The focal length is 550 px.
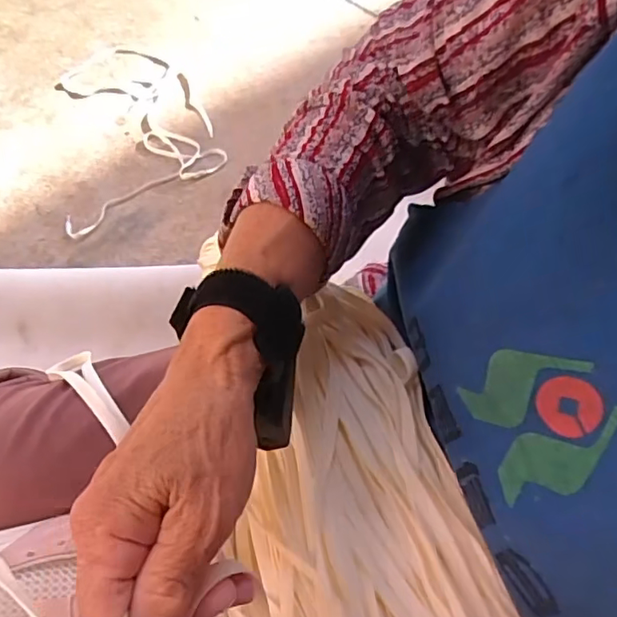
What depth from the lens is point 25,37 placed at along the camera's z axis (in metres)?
1.329

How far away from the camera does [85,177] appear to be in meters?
1.022

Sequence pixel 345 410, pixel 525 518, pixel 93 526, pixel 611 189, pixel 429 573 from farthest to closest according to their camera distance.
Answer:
pixel 345 410 > pixel 429 573 > pixel 525 518 > pixel 611 189 > pixel 93 526

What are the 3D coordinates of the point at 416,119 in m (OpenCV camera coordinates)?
(0.052, -0.096, 0.307)

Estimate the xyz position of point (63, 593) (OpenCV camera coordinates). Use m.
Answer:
(-0.126, 0.147, 0.258)

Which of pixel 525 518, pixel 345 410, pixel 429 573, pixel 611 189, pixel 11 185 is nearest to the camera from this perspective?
pixel 611 189

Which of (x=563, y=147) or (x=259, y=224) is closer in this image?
(x=563, y=147)

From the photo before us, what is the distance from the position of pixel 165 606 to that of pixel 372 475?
157mm

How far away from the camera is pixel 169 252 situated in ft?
3.084

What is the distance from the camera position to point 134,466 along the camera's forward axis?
0.191m

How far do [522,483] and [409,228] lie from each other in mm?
181

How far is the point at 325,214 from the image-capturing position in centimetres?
27.5

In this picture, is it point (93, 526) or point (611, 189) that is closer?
point (93, 526)

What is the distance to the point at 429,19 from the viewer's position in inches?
11.15

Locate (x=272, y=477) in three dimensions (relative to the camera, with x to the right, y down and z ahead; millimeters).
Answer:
(-22, 97, 311)

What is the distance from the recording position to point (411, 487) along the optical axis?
0.311 metres

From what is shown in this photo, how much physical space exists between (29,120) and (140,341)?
664mm

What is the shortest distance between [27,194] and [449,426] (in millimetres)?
960

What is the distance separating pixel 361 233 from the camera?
0.323 m

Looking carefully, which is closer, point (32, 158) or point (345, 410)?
point (345, 410)

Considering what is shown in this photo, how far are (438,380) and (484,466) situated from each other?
4.7 centimetres

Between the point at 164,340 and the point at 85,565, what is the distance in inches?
26.24

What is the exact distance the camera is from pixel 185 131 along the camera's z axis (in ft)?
3.697
